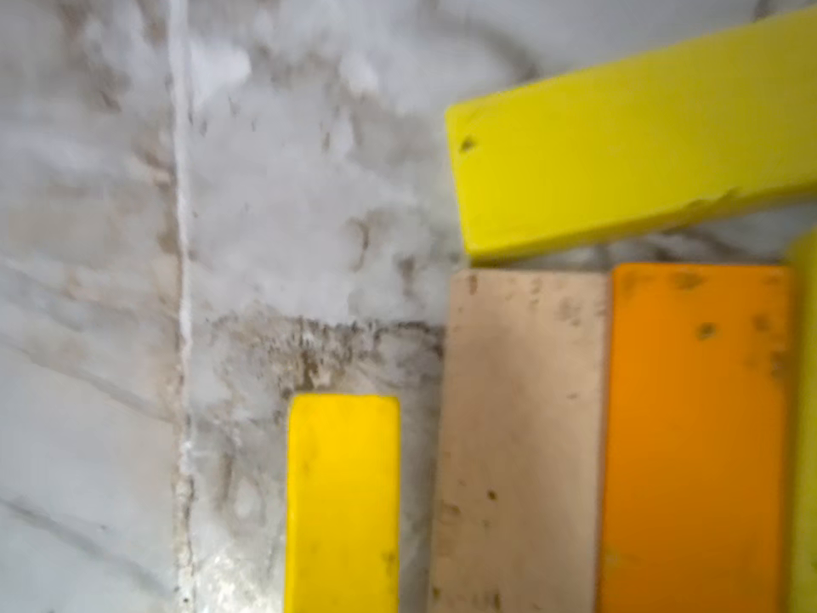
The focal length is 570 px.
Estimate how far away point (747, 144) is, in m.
0.105
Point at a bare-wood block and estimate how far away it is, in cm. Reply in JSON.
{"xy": [527, 336], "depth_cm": 11.2}
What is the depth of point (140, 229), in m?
0.148
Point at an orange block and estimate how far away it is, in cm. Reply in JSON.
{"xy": [691, 563], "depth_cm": 10.2}
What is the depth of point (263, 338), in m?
0.137
